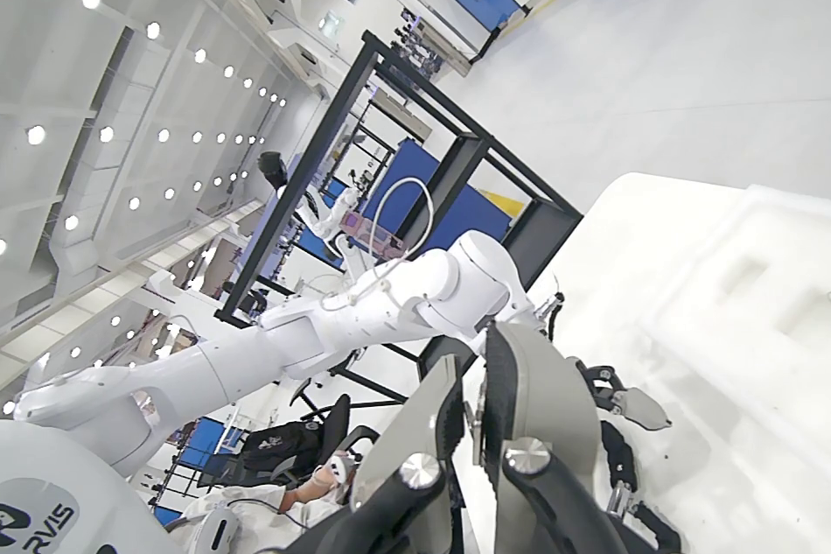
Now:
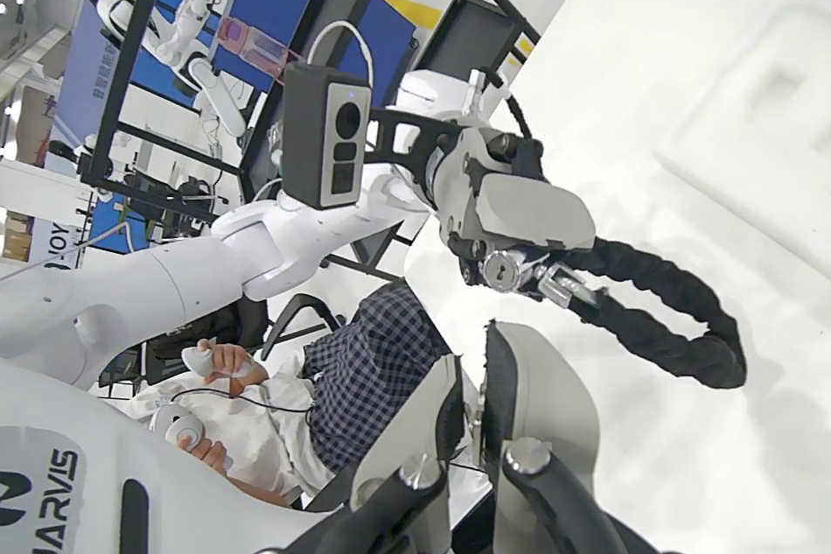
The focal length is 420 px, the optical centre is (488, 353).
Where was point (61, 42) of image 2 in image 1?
[257, 211]
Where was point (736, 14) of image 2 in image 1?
[723, 212]
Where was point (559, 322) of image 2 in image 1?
hidden
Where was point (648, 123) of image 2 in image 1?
[646, 302]
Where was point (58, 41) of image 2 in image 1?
[254, 210]
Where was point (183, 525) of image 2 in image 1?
out of view
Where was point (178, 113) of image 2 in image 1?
[326, 271]
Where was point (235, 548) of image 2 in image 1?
out of view
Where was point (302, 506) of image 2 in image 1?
out of view
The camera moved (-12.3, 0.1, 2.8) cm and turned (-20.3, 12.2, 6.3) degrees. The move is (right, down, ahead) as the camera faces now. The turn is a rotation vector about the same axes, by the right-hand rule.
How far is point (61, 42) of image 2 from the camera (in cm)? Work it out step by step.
Match in image 1: (257, 211)
Lens distortion: too large to triangulate
Depth ≈ 384.7 cm
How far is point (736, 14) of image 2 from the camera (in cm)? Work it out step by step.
Match in image 1: (723, 212)
Lens distortion: too large to triangulate
Depth ≈ 44.9 cm
